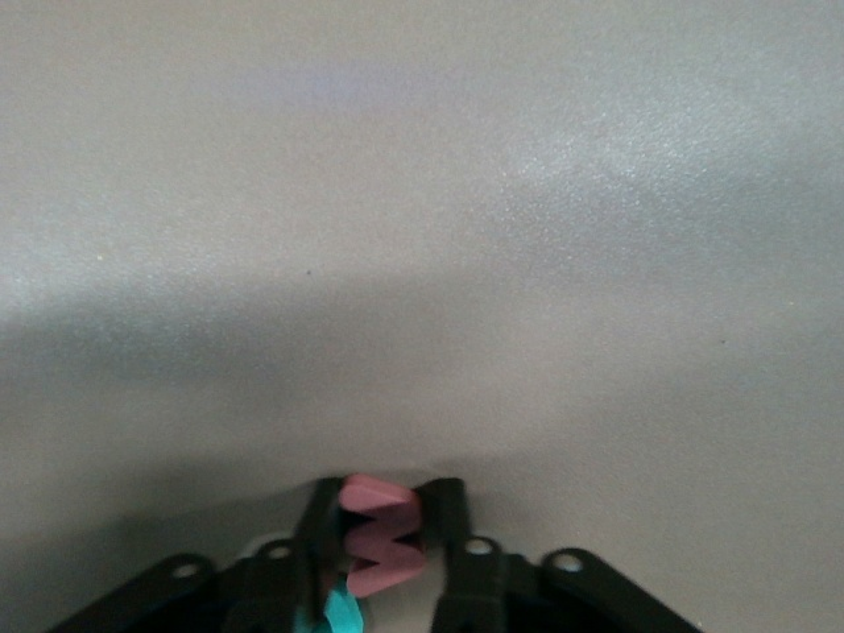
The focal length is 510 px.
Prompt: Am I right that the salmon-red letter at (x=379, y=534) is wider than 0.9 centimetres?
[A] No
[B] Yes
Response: [B]

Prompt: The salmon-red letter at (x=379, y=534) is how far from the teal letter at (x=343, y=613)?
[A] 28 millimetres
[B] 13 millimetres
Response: [A]

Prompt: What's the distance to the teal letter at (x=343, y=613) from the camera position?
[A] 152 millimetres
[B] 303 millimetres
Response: [A]

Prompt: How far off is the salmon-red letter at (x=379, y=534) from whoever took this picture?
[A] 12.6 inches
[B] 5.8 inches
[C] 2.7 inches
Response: [B]

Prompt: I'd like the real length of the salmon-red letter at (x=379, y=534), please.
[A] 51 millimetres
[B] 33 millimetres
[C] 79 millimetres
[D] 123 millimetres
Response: [B]

